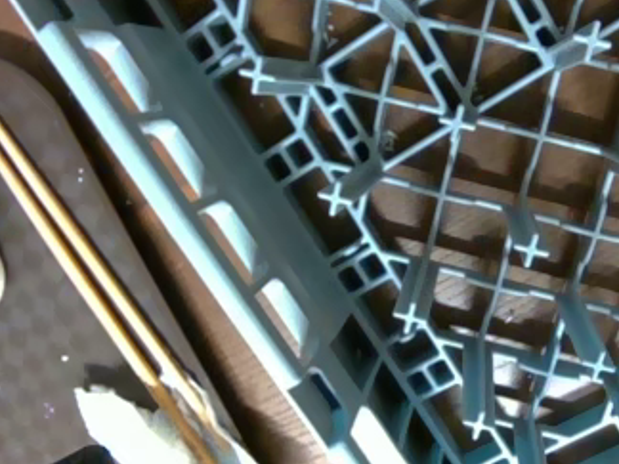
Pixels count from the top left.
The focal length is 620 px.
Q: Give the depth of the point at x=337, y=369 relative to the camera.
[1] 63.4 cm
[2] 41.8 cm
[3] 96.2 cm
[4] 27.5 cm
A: 4
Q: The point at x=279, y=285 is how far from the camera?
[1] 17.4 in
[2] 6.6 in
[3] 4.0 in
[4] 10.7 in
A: 4
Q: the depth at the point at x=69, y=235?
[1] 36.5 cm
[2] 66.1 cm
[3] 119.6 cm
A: 1
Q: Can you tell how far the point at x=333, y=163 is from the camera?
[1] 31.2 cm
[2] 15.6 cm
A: 1
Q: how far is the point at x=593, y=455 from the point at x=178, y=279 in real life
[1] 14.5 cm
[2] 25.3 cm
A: 2
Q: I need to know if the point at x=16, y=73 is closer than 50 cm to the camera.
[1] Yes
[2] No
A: 1
